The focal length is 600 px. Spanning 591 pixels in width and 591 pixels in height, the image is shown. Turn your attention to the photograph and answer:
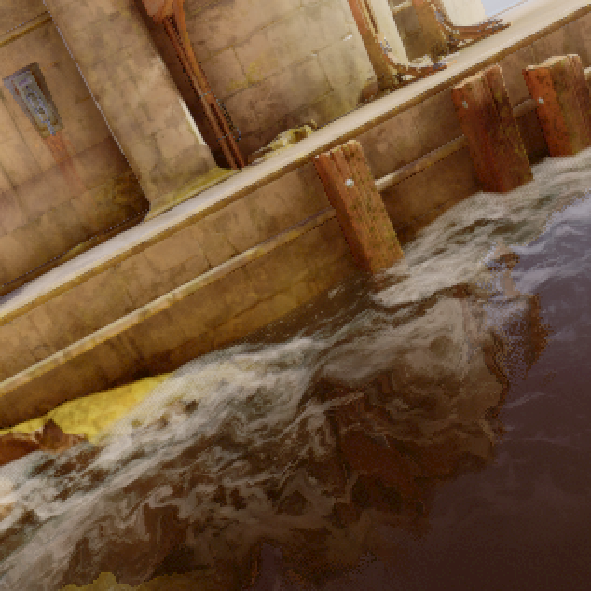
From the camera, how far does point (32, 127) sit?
27.5ft

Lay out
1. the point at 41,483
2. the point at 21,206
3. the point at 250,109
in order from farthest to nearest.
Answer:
the point at 250,109
the point at 21,206
the point at 41,483

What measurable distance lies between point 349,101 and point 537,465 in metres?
6.59

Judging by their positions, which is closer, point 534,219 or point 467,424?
point 467,424

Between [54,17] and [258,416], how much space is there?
19.9 feet

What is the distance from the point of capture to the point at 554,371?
5.68 meters

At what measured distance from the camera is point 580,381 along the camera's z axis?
17.8ft

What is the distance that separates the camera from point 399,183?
7295mm

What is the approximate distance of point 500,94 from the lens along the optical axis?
22.9 feet

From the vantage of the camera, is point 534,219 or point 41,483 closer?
point 41,483

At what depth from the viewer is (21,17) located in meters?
8.09

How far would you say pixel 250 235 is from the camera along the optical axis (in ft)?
22.4

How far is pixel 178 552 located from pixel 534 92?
249 inches

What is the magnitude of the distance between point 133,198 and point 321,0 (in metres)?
4.05

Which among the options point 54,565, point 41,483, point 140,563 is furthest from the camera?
point 41,483

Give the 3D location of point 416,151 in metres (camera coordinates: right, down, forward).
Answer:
(1.31, -1.62, 7.29)

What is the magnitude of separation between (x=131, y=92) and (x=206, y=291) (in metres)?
3.41

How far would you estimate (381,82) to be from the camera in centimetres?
919

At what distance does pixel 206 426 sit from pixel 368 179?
318 cm

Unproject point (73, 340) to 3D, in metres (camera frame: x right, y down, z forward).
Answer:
(-2.51, 0.51, 6.38)

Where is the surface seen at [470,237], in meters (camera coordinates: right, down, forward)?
(2.02, -0.66, 7.71)

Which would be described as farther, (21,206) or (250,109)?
(250,109)

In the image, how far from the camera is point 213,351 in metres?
6.93
